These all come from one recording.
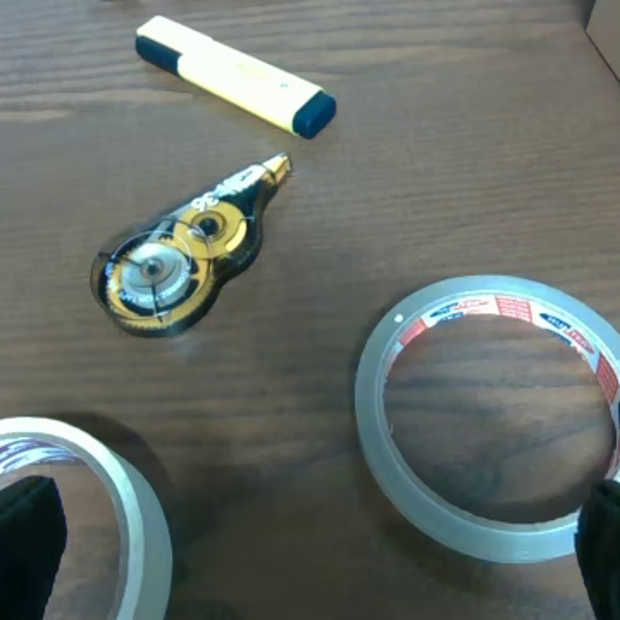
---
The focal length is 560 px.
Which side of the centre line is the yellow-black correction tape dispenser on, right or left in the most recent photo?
left
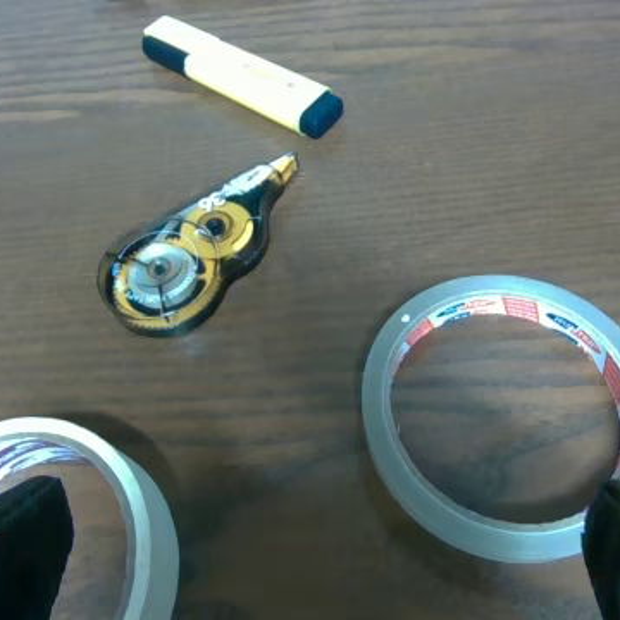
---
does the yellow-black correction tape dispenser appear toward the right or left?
left
